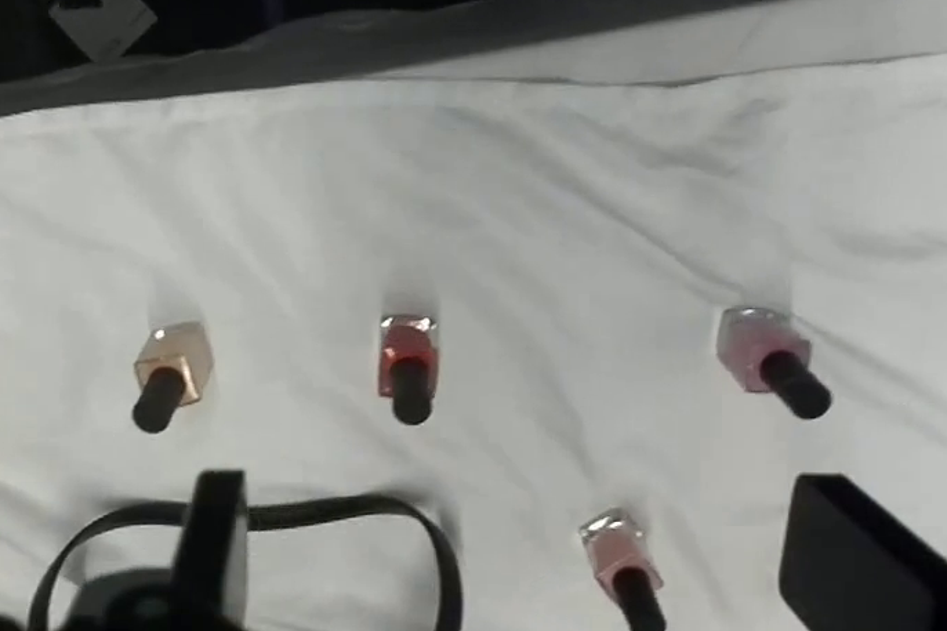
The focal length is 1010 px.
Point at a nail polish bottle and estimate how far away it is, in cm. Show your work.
Location: (762, 351)
Opposite edges: (744, 388), (804, 337)
Span in the image = sqrt((804 - 744)**2 + (388 - 337)**2) = 79 px
Actual span ~ 3.6 cm
Distance = focal length * actual span / span in the image = 1010 * 3.6 / 79 = 46.0 cm
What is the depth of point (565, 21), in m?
0.464
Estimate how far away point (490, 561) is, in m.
0.552
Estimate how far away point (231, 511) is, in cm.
14.0
